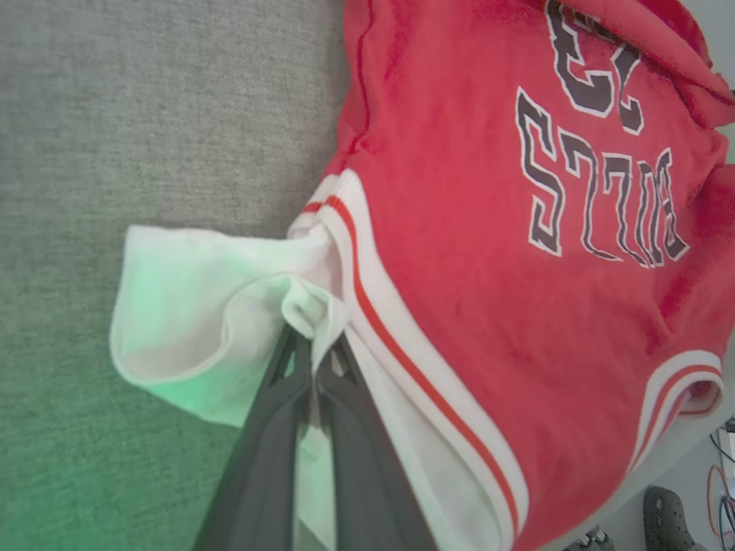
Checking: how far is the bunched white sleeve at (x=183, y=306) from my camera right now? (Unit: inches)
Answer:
Around 3.5 inches.
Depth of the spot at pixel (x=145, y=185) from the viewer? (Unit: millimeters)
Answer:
91 millimeters.
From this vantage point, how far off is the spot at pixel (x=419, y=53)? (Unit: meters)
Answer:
0.136 meters or so.
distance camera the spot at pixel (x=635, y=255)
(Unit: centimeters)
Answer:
The camera is 23.0 centimeters from the spot at pixel (x=635, y=255).
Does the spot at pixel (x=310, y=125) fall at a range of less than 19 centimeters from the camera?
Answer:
yep
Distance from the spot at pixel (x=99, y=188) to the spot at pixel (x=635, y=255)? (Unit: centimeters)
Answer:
26.4 centimeters or so.
